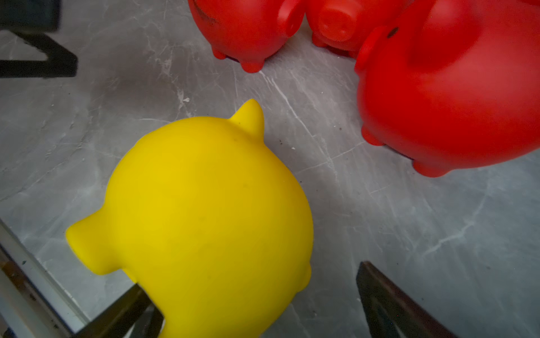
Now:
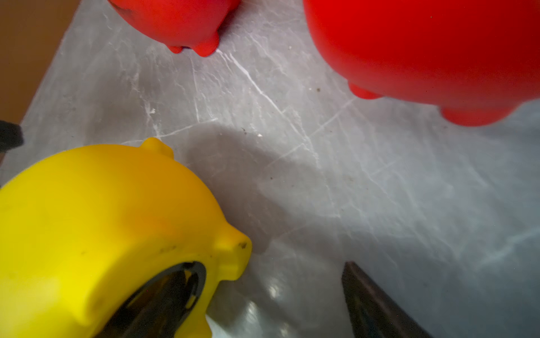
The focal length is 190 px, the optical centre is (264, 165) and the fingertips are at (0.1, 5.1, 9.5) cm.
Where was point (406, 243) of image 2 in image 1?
[388, 238]
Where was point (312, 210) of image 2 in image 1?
[330, 209]
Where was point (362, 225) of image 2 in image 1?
[363, 223]
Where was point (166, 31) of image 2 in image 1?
[235, 46]
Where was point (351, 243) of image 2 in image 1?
[355, 234]
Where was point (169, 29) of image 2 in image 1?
[239, 47]
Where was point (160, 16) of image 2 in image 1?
[240, 36]
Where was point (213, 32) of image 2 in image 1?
[263, 58]
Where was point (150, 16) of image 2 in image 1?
[231, 32]
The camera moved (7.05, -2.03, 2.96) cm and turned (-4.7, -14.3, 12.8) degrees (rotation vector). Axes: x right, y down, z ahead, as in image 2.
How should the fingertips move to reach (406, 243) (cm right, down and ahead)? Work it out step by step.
Match in image 1: (388, 238)
Lens distortion: small
Without the rotation = (388, 238) rotated by (4.7, 14.3, -12.8) degrees = (482, 195)
Shift in x = 482 − 406 = 76 px
Pixels from centre = 482 − 264 = 218 px
Depth = (focal length × move right − pixels from centre × move ahead) / shift = (190 × 7.05 − 218 × 2.96) / 76 = (1339.5 − 645.28) / 76 = 694.22 / 76 = 9.1 cm
Right of the camera ≈ 6.9 cm
Down from the camera ≈ 3.5 cm
From the fingertips = (right, down, depth) − fingertips = (6.9, 3.5, 9.1) − (0.1, 5.1, 9.5) = (6.8, -1.6, -0.4) cm
If I closed now, would that point be between the fingertips? no
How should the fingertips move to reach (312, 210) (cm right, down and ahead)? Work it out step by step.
Match in image 1: (330, 209)
Lens distortion: small
Without the rotation = (330, 209) rotated by (4.7, 14.3, -12.8) degrees = (396, 175)
Shift in x = 396 − 312 = 84 px
Pixels from centre = 396 − 264 = 132 px
Depth = (focal length × move right − pixels from centre × move ahead) / shift = (190 × 7.05 − 132 × 2.96) / 84 = (1339.5 − 390.72) / 84 = 948.78 / 84 = 11.3 cm
Right of the camera ≈ 2.9 cm
Down from the camera ≈ 2.5 cm
From the fingertips = (right, down, depth) − fingertips = (2.9, 2.5, 11.3) − (0.1, 5.1, 9.5) = (2.8, -2.6, 1.8) cm
If I closed now, would that point be between the fingertips? no
